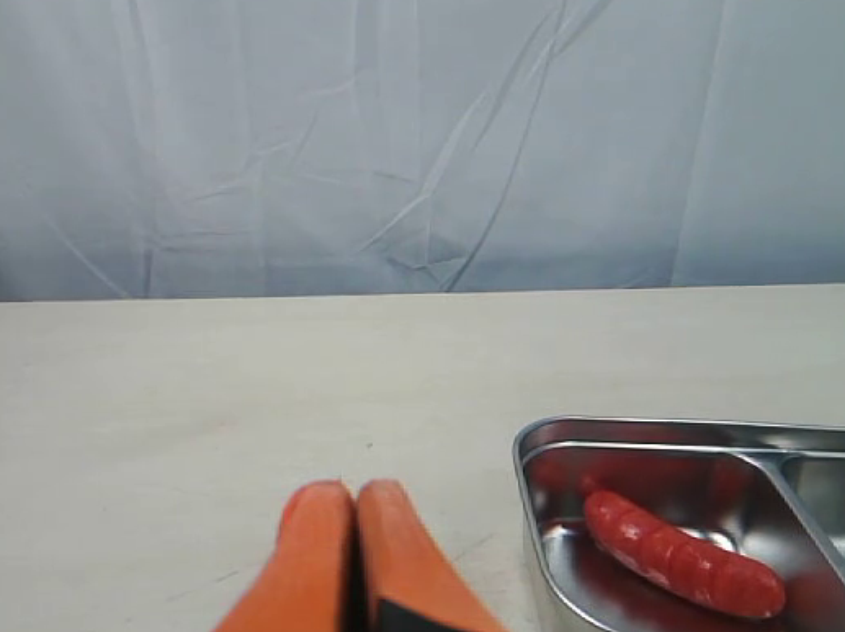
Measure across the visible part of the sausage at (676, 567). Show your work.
True size: about 2.6 cm
Edges: (667, 588), (691, 538)
Size in the image = sqrt((691 - 667)^2 + (588 - 538)^2) = 55 px
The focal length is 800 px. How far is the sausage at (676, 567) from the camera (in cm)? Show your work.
Depth = focal length * true size / size in the image = 800 * 2.6 / 55 = 37.8 cm
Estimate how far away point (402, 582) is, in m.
0.087
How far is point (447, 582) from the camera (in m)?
0.087
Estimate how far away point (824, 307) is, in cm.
71.5
